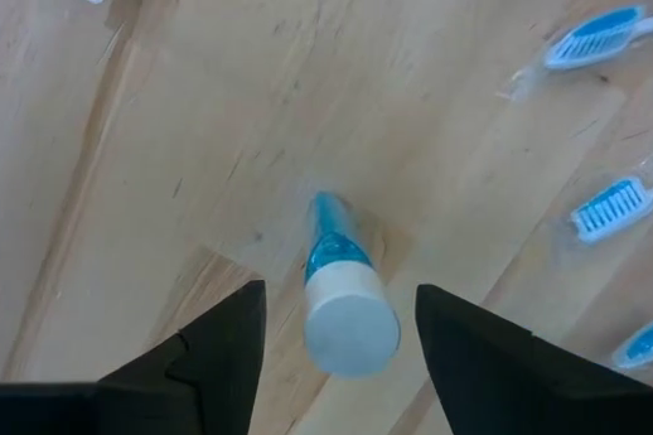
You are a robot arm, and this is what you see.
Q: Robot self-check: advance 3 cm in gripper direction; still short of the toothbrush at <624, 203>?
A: Yes.
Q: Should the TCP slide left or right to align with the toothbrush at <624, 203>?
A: Right.
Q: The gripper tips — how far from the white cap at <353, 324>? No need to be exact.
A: 3 cm.
